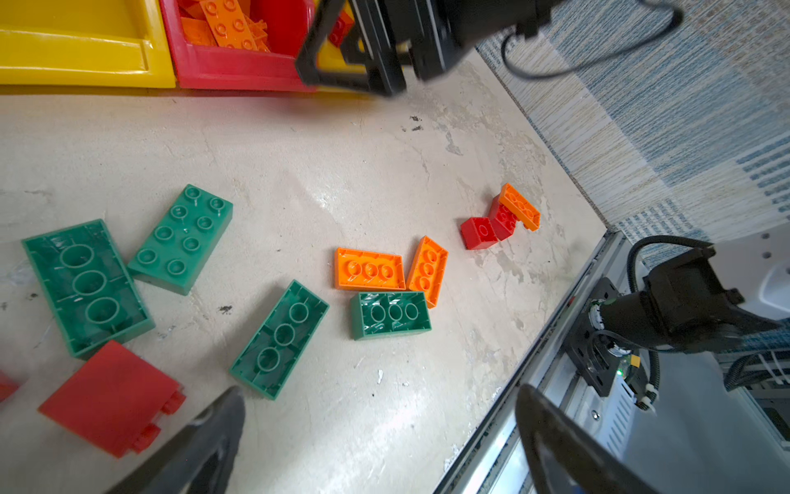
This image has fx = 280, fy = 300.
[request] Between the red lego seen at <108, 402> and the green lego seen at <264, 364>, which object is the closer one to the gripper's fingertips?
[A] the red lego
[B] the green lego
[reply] [B]
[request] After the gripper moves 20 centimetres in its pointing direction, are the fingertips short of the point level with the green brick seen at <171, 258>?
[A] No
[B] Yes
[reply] [A]
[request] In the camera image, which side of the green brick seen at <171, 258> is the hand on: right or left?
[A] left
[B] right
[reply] [B]
